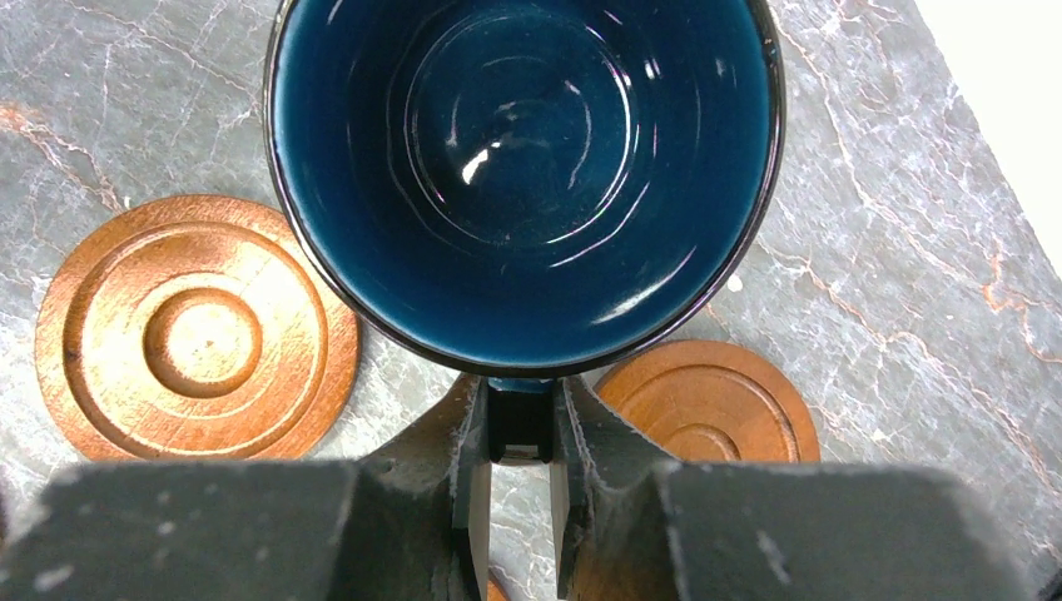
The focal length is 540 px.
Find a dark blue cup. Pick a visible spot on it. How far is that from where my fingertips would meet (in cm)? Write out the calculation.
Where the fingertips would meet: at (522, 363), depth ≈ 15.0 cm
Dark blue cup: at (525, 144), depth ≈ 13.5 cm
Forward = object depth − fingertip depth = 13.5 − 15.0 = -1.5 cm
Right of the fingertips ≈ 0.1 cm
Down from the fingertips ≈ -5.6 cm
Total distance = √(forward² + right² + down²) = √((-1.5)² + 0.1² + (-5.6)²) = 5.8 cm
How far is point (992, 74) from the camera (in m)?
0.254
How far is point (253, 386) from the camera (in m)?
0.199
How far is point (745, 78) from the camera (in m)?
0.108
